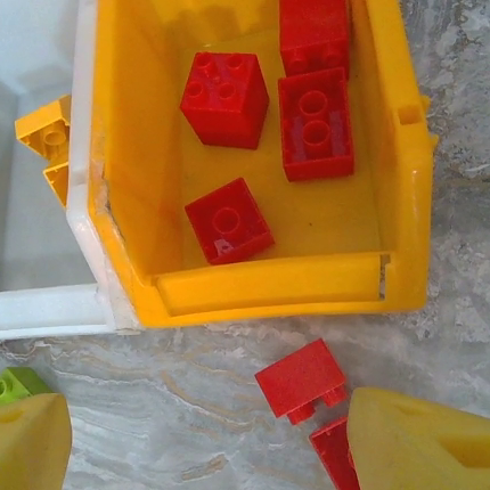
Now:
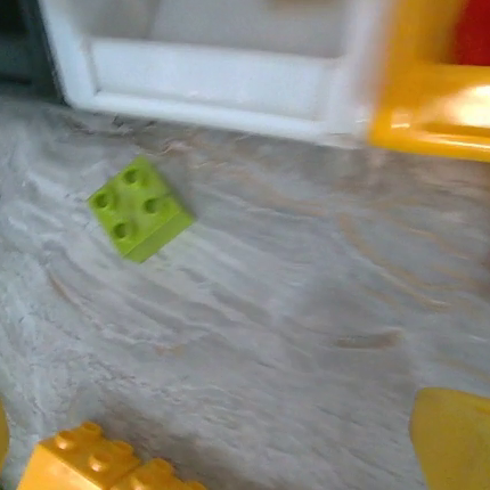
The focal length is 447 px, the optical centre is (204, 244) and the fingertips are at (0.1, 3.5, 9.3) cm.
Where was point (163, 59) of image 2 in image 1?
out of view
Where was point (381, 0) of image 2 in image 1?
[99, 253]
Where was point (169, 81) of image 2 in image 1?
[3, 316]
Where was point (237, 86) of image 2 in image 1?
[47, 311]
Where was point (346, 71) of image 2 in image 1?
[105, 291]
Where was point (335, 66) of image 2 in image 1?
[98, 290]
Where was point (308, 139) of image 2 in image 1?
[109, 333]
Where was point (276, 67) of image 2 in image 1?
[66, 296]
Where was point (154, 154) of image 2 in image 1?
[23, 356]
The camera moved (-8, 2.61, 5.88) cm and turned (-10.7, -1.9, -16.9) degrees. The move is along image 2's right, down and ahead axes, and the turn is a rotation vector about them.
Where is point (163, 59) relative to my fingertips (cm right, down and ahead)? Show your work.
In image 1: out of view, so can't triangulate
Depth by eye ≈ 16.3 cm
Right of the camera = (x - centre x) · depth / focal length = (163 - 204) · 16.3 / 447 = -1.5 cm
Down from the camera = (y - centre y) · depth / focal length = (59 - 244) · 16.3 / 447 = -6.7 cm
Offset = (right, down, depth) - fingertips = (-1.5, -6.7, 16.3) - (0.1, 3.5, 9.3) = (-1.6, -10.2, 7.0) cm
Between the fingers? no
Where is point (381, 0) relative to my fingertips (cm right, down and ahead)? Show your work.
In image 1: (99, 253)
Lens distortion: small
Without the rotation = (99, 253) rotated by (10.7, 1.9, 16.9) degrees = (127, 141)
Shift in x = 127 - 381 = -254 px
Pixels from centre = 127 - 204 = -77 px
Depth = (focal length · move right - pixels from centre · move ahead) / shift = (447 · (-8) - (-77) · 5.88) / (-254) = (-3576 - (-452.76)) / (-254) = -3123.24 / (-254) = 12.3 cm
Right of the camera = (x - centre x) · depth / focal length = (381 - 204) · 12.3 / 447 = 4.9 cm
Down from the camera = (y - centre y) · depth / focal length = (0 - 244) · 12.3 / 447 = -6.7 cm
Offset = (right, down, depth) - fingertips = (4.9, -6.7, 12.3) - (0.1, 3.5, 9.3) = (4.8, -10.2, 3.0) cm
Between the fingers? no
